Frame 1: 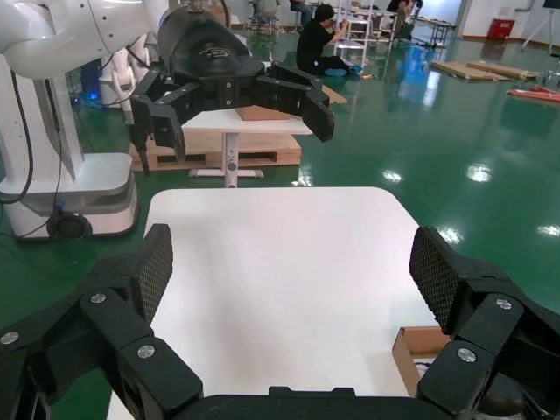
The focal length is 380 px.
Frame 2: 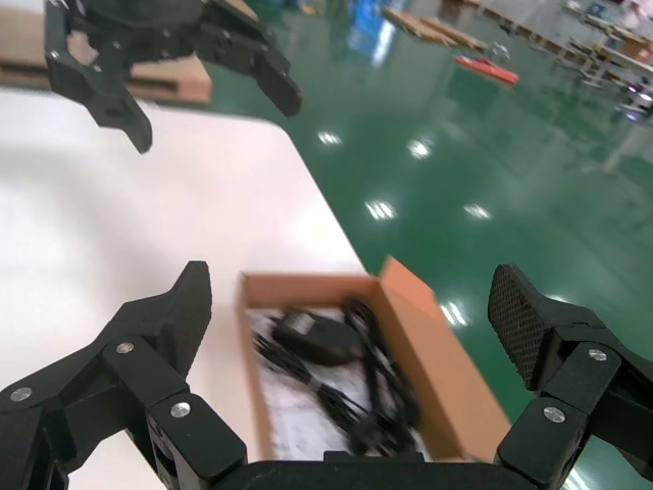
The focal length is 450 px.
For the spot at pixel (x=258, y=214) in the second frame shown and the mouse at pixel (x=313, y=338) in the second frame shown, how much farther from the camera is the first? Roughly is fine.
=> About 23 cm further away.
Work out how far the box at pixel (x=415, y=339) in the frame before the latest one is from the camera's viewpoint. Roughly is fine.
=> Around 55 cm.
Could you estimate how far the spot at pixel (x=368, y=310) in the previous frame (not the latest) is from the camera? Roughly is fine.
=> 66 cm or so.
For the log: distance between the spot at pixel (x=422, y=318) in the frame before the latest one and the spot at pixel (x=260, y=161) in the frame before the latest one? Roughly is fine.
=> That's roughly 250 cm.
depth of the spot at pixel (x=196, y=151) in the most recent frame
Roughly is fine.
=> Somewhere near 80 cm.
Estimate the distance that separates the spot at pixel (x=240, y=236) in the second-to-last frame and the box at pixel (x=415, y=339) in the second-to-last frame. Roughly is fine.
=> They're about 41 cm apart.
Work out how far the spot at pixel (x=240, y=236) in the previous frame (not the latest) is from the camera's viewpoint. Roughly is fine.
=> Roughly 82 cm from the viewpoint.
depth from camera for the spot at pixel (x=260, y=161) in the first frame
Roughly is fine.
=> Its depth is about 305 cm.
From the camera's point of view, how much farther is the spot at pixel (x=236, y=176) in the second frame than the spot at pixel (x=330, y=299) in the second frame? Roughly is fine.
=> Close to 22 cm.
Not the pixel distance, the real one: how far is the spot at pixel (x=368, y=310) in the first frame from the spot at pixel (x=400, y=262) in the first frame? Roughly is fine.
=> Approximately 15 cm.
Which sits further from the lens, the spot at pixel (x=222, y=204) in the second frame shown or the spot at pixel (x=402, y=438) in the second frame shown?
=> The spot at pixel (x=222, y=204) in the second frame shown is the more distant one.
